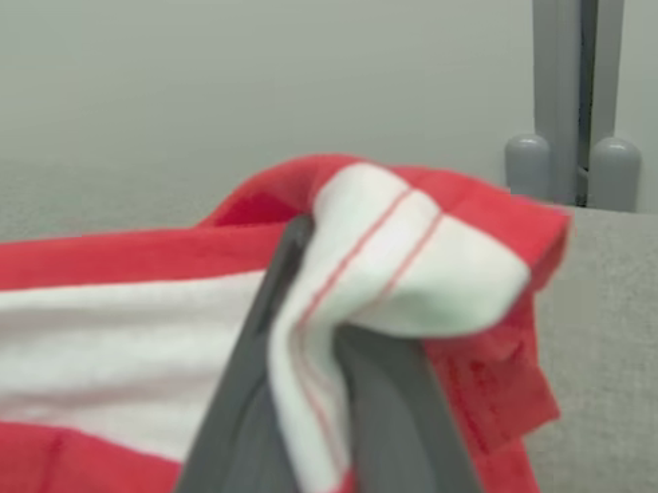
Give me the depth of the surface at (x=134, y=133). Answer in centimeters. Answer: Approximately 79.2 centimeters.
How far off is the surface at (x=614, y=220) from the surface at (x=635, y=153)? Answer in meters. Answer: Approximately 0.286 meters.
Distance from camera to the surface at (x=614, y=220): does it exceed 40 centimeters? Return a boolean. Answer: False
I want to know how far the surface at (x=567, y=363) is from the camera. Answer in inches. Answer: Approximately 8.5 inches.
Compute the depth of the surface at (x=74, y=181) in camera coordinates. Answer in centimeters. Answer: Approximately 40.3 centimeters.
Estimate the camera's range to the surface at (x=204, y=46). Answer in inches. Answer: Approximately 26.0 inches.
